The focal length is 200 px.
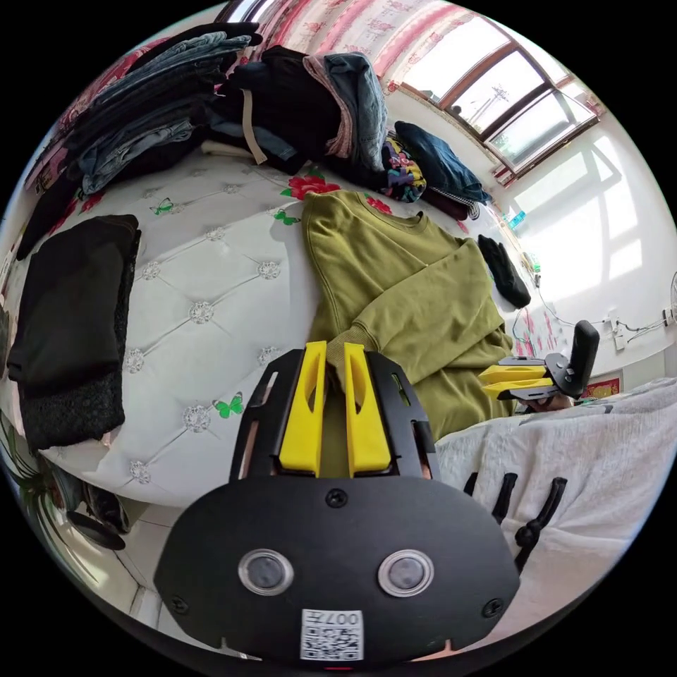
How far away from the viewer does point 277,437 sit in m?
0.067

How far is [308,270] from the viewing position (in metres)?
0.305

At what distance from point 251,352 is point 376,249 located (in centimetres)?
27.8

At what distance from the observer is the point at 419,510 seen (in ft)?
0.136

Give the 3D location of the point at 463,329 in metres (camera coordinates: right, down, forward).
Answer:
(0.259, -0.031, 0.369)

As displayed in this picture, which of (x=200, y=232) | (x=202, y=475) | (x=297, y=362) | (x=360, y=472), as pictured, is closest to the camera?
(x=360, y=472)

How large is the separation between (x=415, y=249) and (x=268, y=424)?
1.492 ft

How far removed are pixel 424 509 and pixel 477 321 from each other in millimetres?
486

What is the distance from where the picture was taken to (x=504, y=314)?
0.580m

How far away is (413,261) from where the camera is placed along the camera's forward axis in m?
0.383

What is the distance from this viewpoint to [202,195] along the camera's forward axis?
0.864 ft

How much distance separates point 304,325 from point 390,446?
232mm

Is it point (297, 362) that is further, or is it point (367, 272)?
point (367, 272)

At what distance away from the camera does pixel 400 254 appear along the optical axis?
37.2cm

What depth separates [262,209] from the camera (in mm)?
306

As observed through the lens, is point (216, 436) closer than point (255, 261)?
Yes

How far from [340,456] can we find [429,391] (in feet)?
0.590

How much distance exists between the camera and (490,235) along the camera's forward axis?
83.6cm

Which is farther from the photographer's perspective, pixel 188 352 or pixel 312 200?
pixel 312 200

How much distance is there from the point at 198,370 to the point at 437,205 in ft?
2.793

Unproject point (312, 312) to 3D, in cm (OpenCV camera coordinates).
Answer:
(-4.1, -4.8, 28.9)

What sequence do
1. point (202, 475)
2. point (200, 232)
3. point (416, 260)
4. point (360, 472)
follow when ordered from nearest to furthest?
point (360, 472)
point (202, 475)
point (200, 232)
point (416, 260)

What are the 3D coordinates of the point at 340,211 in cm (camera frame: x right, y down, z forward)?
(0.0, -24.1, 31.2)
